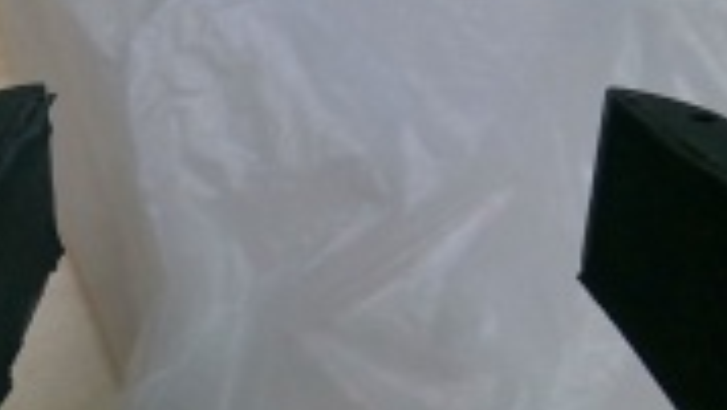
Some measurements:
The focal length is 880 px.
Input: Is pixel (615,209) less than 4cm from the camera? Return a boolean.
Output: false
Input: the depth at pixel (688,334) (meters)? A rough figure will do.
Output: approx. 0.09m
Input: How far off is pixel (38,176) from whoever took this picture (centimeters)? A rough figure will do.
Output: approx. 9cm
